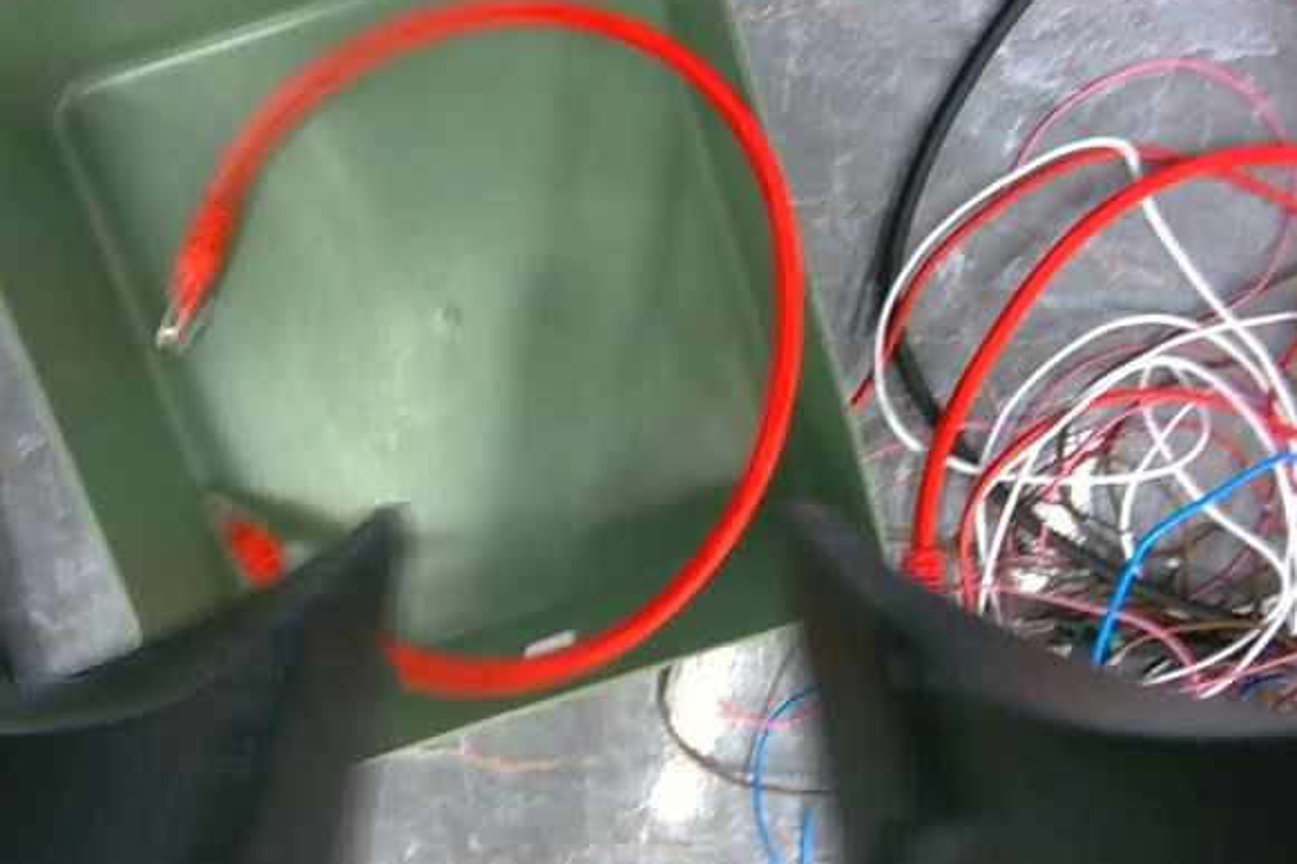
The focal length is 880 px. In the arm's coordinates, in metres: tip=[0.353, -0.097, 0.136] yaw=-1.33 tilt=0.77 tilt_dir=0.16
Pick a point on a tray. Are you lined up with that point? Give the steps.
Tray: at (456, 327)
Going straight down, the gripper lands at: (567, 435)
Offset right in the image ≈ -0.033 m
Offset up in the image ≈ 0.033 m
Image right, in the arm's axes = (cos(yaw), sin(yaw)) = (cos(-1.33), sin(-1.33)) = (0.238, -0.971)
Image up, in the arm's axes = (-sin(yaw), cos(yaw)) = (0.971, 0.238)
Move = offset right * image right + offset up * image up = -0.033 * (0.238, -0.971) + 0.033 * (0.971, 0.238) = (0.024, 0.040) m
New position = tip + move = (0.353, -0.097) + (0.024, 0.040) = (0.377, -0.057) m
Length of the move = sqrt(0.024^2 + 0.040^2) = 0.047 m
Lined up (within 0.02 m)? 0.047 >= 0.02, so no
